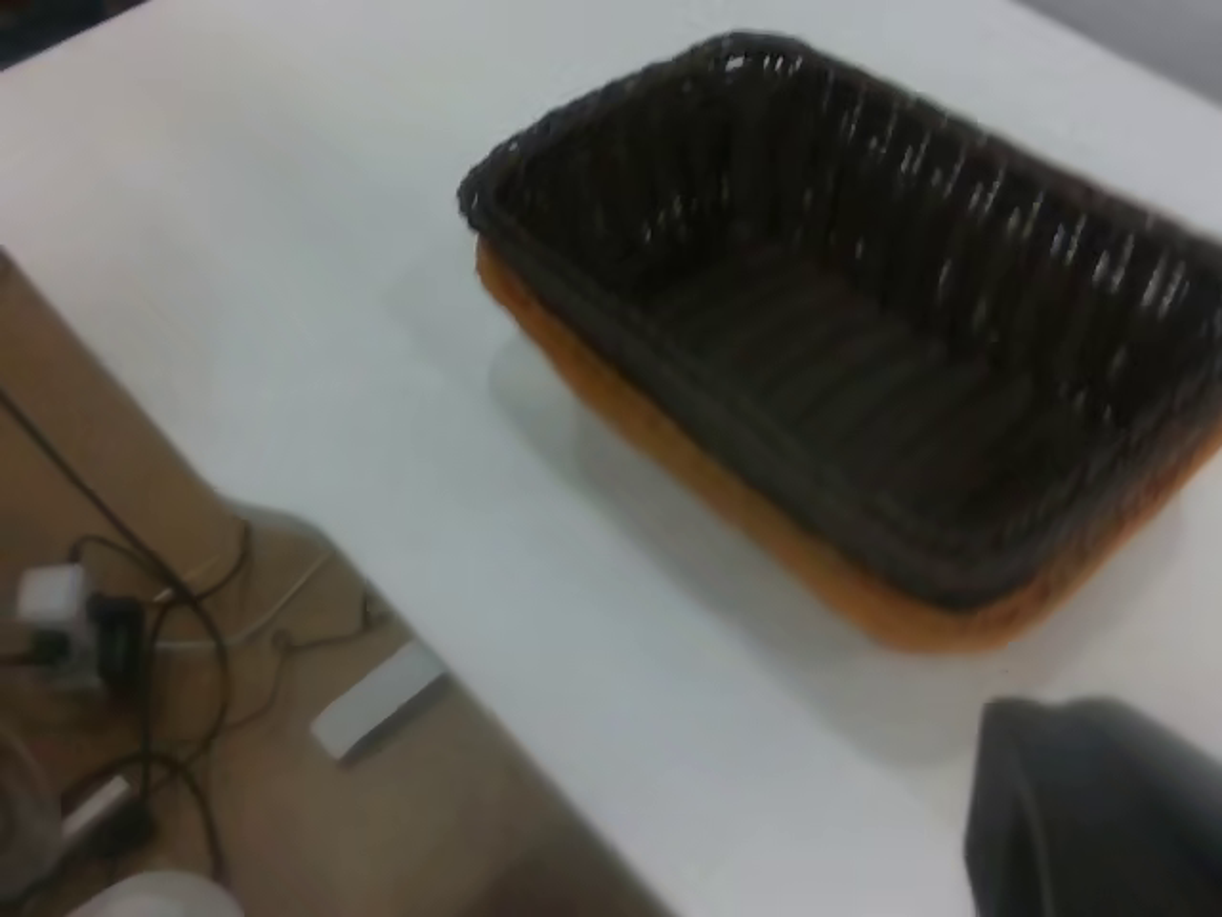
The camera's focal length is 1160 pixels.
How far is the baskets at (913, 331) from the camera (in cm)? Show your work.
True size ≈ 30.7 cm
Edge pixels: (612, 82), (1143, 522)
Apparent size = sqrt((1143 - 612)^2 + (522 - 82)^2) = 690 px
Depth = focal length * true size / apparent size = 1160 * 30.7 / 690 = 51.6 cm
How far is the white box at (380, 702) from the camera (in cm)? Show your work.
True size ≈ 7.0 cm
Edge pixels: (361, 678), (398, 724)
Apparent size = sqrt((398 - 361)^2 + (724 - 678)^2) = 59 px
Depth = focal length * true size / apparent size = 1160 * 7.0 / 59 = 137.6 cm
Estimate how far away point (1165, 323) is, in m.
0.479
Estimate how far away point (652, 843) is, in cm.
46.1
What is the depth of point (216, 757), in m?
1.342
